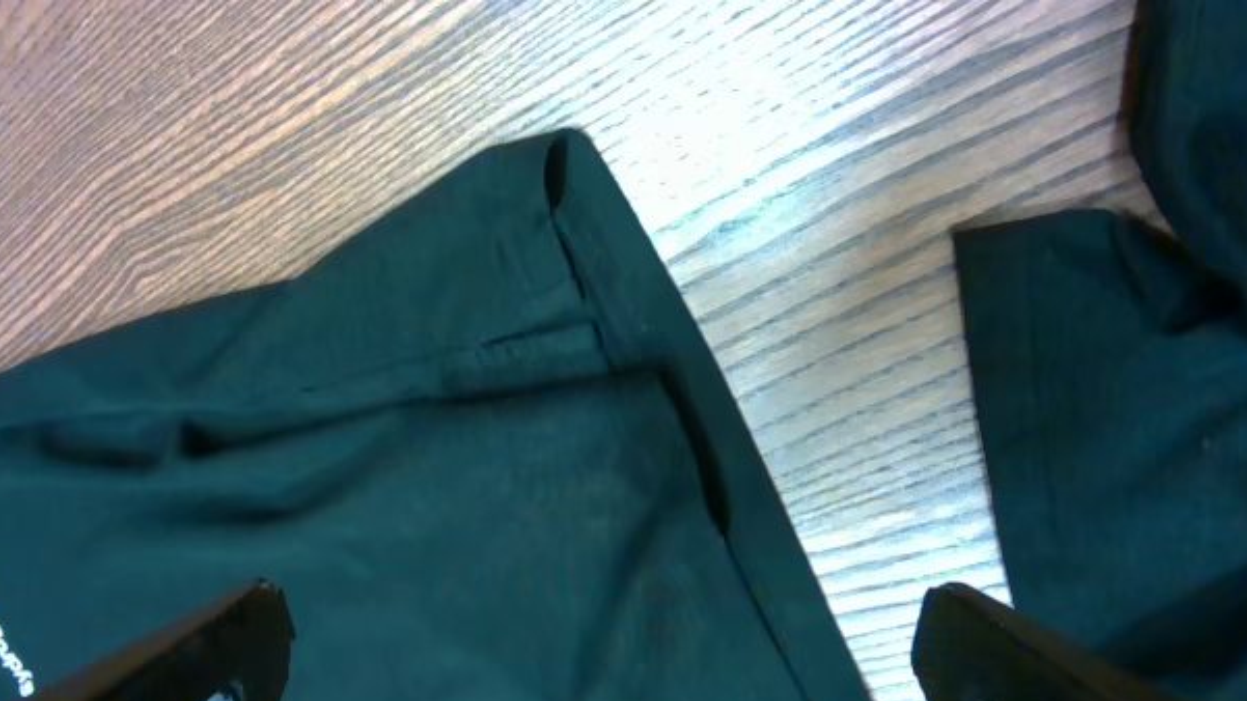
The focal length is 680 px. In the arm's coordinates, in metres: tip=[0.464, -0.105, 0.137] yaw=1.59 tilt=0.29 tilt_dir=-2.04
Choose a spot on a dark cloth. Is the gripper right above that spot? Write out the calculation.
Dark cloth: pixel (426, 434)
Where the gripper would land: (712, 359)
Offset right in the picture ≈ -0.108 m
Offset up in the picture ≈ -0.039 m
Picture right, in the arm's axes = (cos(yaw), sin(yaw)) = (cos(1.59), sin(1.59)) = (-0.019, 1.000)
Picture up, in the arm's axes = (-sin(yaw), cos(yaw)) = (-1.000, -0.019)
Move = offset right * picture right + offset up * picture up = -0.108 * (-0.019, 1.000) + (-0.039) * (-1.000, -0.019) = (0.041, -0.107) m
Goal = tip + move = (0.464, -0.105) + (0.041, -0.107) = (0.505, -0.212) m
Length of the move = sqrt(0.041^2 + (-0.107)^2) = 0.115 m
Lined up (within 0.02 m)? 0.115 >= 0.02, so no
